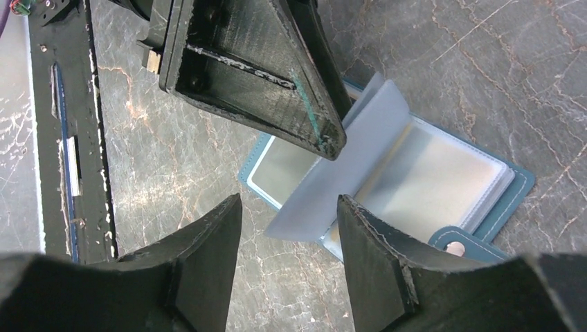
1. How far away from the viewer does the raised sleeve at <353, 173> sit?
16.7 centimetres.
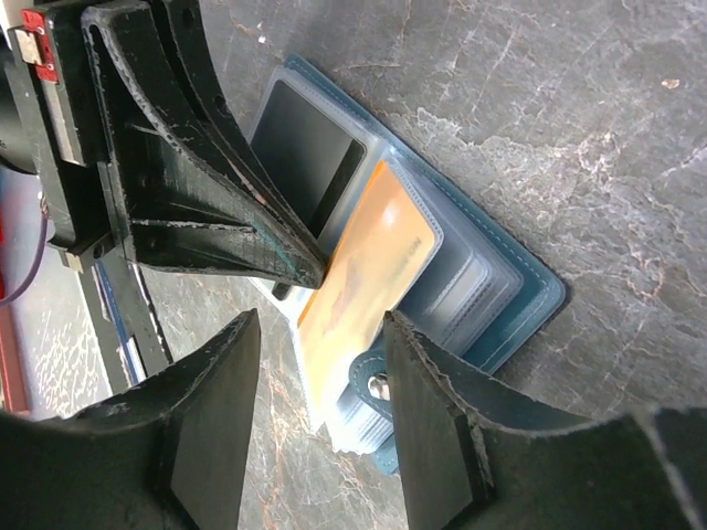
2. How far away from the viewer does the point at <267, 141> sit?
21.1 centimetres.
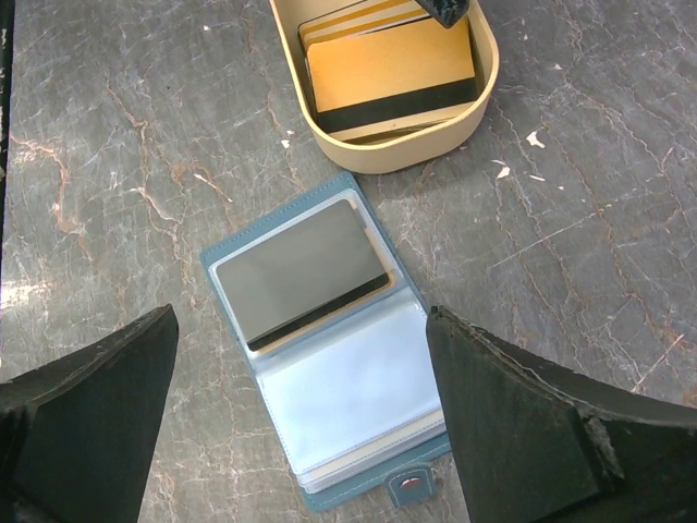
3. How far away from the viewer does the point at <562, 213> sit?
26.1 centimetres.
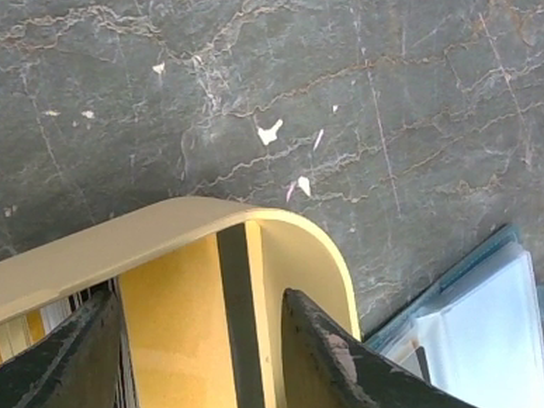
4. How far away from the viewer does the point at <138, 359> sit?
14.9 centimetres.
